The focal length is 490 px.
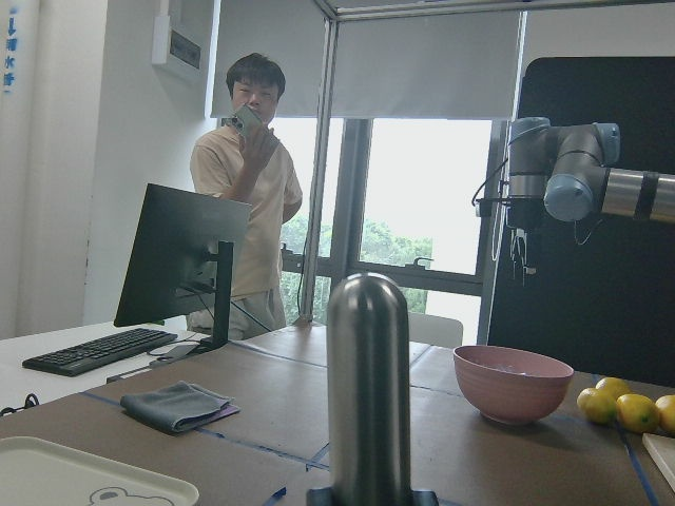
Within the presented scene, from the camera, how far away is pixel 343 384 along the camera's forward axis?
135 millimetres

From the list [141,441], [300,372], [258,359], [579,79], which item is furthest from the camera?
[579,79]

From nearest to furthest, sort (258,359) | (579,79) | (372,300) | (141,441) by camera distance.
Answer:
(372,300), (141,441), (258,359), (579,79)

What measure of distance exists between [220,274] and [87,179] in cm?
132.0

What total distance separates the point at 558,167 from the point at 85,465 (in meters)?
0.83

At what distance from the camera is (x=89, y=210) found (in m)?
2.21

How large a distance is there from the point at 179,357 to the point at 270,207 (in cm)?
79.2

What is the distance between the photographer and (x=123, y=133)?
2.35 m

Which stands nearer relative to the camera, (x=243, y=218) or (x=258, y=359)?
(x=258, y=359)

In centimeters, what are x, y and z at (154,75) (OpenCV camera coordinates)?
(-93.6, -92.2, 250.0)

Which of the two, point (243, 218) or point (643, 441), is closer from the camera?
point (643, 441)

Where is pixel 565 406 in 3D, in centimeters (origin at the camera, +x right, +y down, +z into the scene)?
(43.1, 28.5, 92.8)

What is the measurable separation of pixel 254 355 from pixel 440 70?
1956 millimetres

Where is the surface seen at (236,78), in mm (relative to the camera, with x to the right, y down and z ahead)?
(-369, -648, 1789)

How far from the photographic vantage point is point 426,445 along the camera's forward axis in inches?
27.14

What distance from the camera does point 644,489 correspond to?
24.37 inches

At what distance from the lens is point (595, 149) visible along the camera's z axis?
0.86m

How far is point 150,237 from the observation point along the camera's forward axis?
1062 millimetres

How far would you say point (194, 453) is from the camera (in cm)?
60.0

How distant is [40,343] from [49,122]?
1.37m

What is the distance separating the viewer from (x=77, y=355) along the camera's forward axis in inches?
47.79

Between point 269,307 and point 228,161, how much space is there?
0.56m

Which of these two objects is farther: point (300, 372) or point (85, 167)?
point (85, 167)
